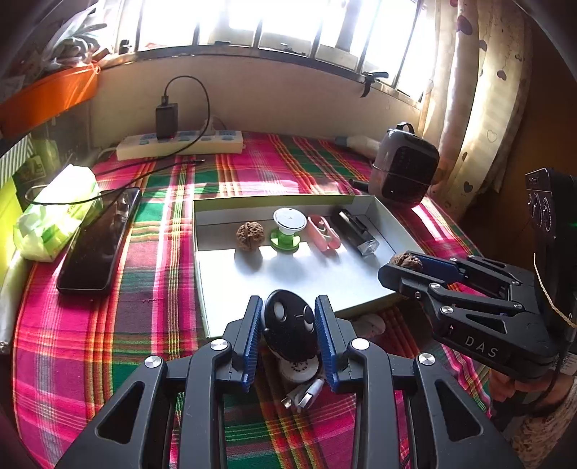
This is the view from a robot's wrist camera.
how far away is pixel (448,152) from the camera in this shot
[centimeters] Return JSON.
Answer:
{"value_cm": 40.9}
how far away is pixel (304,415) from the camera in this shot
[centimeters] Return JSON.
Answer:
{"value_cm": 12.5}
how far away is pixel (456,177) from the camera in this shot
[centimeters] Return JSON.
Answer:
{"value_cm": 70.4}
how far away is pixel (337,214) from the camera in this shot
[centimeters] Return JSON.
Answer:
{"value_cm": 27.1}
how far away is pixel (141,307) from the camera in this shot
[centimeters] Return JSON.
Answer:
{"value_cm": 15.4}
